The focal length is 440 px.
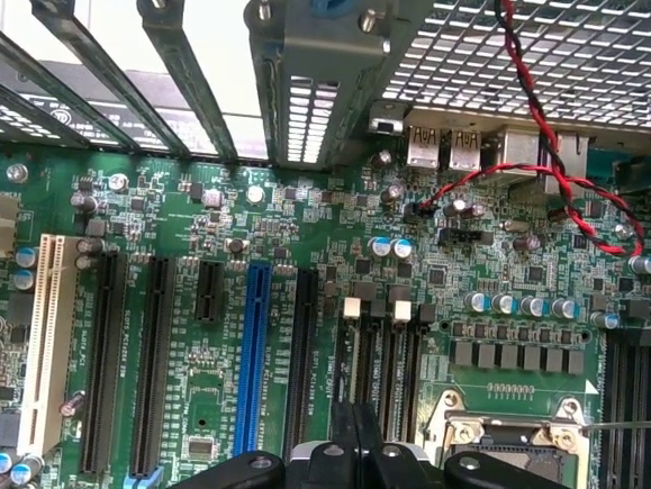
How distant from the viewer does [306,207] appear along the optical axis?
196 millimetres

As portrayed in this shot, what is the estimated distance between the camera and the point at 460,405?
19.6 cm

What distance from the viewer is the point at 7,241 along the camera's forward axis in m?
0.178

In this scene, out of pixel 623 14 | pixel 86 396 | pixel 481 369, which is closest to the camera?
pixel 623 14

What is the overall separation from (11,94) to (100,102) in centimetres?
2.6

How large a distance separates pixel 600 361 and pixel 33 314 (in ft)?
0.804

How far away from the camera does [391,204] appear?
0.199 m

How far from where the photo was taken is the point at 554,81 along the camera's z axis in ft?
0.452

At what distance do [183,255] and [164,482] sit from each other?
3.83 inches

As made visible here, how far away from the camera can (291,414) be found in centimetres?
18.3

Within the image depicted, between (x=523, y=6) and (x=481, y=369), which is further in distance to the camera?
(x=481, y=369)

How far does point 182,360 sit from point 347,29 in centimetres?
15.1

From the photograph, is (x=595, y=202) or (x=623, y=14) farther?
(x=595, y=202)

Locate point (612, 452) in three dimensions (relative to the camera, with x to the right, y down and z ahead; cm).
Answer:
(12.8, 9.3, 19.6)

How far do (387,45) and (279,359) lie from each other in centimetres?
14.0

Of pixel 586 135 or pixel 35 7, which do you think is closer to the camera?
pixel 35 7

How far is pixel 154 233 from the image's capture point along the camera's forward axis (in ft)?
0.620

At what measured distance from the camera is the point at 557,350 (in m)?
0.195

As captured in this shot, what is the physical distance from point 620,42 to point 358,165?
106 millimetres

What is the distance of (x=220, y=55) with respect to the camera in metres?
0.099

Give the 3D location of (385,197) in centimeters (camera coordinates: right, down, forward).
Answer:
(2.6, -2.1, 19.4)

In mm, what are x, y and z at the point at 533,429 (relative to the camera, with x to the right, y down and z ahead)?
(94, 84, 199)

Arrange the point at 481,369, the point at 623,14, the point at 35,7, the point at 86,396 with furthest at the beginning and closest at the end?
1. the point at 481,369
2. the point at 86,396
3. the point at 623,14
4. the point at 35,7
